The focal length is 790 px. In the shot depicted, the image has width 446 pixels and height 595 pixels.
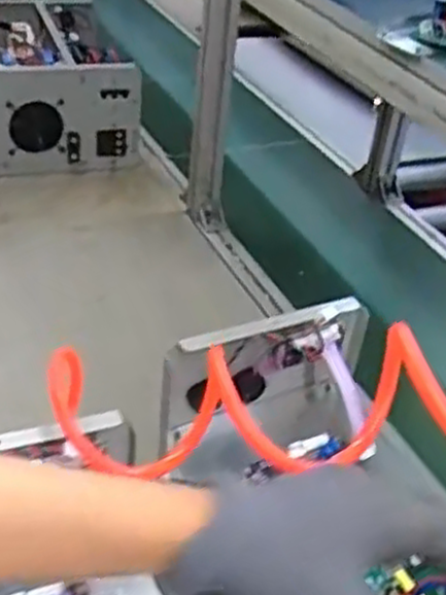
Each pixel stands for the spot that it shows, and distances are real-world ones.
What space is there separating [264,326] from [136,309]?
52.5 centimetres

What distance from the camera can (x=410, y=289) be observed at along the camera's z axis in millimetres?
1287

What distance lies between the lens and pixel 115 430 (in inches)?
20.20

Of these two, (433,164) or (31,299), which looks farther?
(433,164)

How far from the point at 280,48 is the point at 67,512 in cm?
189.0

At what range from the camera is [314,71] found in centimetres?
210.9

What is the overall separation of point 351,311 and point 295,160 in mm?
876

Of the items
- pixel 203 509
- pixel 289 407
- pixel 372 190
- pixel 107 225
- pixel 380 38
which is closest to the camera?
pixel 203 509

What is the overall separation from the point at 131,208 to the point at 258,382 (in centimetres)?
72.6

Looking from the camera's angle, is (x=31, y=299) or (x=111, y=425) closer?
(x=111, y=425)

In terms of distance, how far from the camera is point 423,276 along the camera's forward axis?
1281 millimetres

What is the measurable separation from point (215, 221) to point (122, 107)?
25.0 centimetres

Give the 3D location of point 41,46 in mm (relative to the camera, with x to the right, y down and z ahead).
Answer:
(-312, -430, 1383)

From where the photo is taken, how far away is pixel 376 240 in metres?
1.319

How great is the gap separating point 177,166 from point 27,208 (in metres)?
0.318

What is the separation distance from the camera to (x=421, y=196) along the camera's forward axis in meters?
1.557

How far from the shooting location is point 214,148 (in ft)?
4.014

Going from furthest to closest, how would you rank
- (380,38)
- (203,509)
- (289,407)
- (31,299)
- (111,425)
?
(31,299) > (380,38) > (289,407) > (111,425) > (203,509)

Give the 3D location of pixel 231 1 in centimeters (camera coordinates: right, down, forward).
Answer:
(1.1, -40.5, 110.9)

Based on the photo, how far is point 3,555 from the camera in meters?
0.312

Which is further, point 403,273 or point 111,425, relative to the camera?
point 403,273

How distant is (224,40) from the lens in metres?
1.138

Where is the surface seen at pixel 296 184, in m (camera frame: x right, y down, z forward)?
(0.130, -0.200, 1.424)
